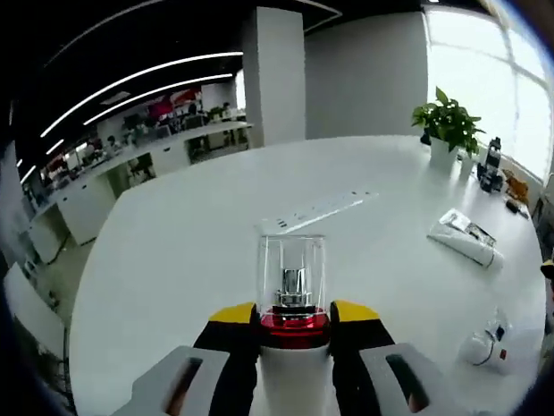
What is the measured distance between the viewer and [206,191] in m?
0.497

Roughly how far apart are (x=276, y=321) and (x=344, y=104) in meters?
3.237

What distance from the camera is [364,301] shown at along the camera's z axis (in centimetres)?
19.5

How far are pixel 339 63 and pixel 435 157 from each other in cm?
270.5

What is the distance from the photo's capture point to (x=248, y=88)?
2367mm

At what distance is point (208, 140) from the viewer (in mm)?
3729

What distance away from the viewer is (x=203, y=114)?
11.153 feet

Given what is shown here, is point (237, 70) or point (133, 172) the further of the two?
point (237, 70)

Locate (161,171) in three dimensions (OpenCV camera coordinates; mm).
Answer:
(-1251, -405, 1747)

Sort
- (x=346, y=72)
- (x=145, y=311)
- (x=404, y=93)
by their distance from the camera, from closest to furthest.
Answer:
(x=145, y=311)
(x=404, y=93)
(x=346, y=72)

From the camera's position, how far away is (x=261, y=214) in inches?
14.95

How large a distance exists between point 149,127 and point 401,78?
4.861 metres

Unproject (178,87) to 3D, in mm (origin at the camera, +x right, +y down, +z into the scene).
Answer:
(-2516, -3038, 3573)

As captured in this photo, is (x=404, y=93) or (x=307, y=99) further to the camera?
(x=307, y=99)

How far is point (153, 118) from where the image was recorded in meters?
3.340

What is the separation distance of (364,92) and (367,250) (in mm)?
2812

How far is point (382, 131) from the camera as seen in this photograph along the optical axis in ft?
7.088

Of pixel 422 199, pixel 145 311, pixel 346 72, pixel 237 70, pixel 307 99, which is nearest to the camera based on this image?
pixel 145 311

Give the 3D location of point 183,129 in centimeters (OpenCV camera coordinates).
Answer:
(-194.4, -163.4, 334.6)

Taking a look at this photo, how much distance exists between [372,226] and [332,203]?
0.344 feet

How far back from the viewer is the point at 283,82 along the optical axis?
7.159 ft

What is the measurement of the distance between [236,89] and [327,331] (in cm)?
535.2

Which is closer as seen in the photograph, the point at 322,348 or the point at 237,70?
the point at 322,348
